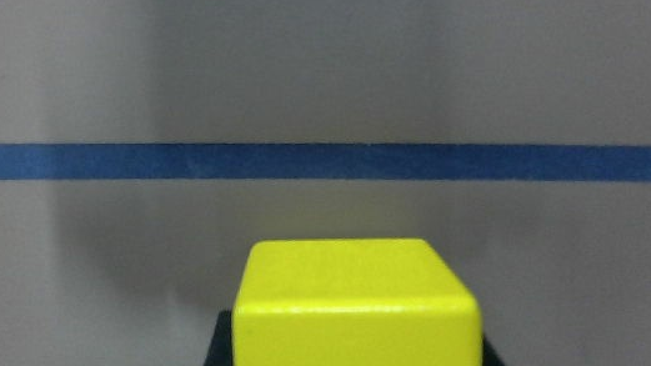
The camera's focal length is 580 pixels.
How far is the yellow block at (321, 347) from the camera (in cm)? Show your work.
Actual size ≈ 5.0 cm
Edge pixels: (234, 347), (481, 347)
Size in pixels = 481 − 234 = 247 px
Depth = focal length × actual size ÷ size in pixels = 580 × 5.0 ÷ 247 = 11.7 cm
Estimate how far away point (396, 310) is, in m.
0.118
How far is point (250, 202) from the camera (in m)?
0.166
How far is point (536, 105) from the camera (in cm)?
16.5
